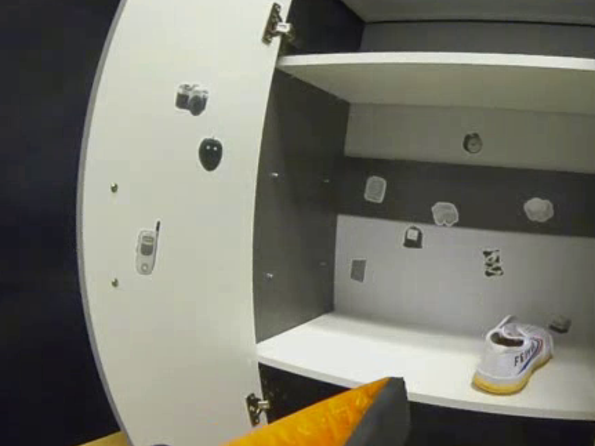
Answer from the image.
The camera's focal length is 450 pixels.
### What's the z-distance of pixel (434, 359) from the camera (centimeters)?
Approximately 60.2 centimeters.

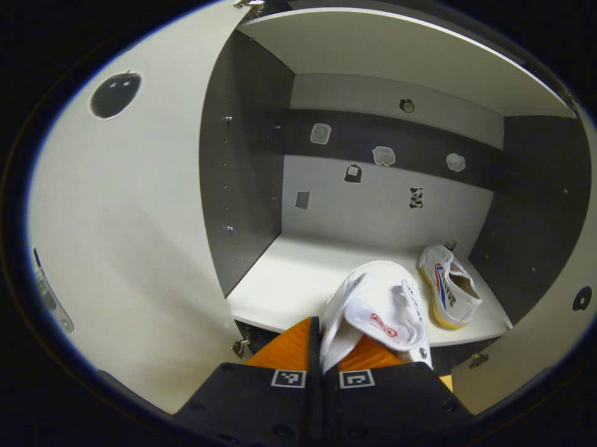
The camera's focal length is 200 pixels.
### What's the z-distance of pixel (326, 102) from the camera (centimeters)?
Approximately 33.9 centimeters.

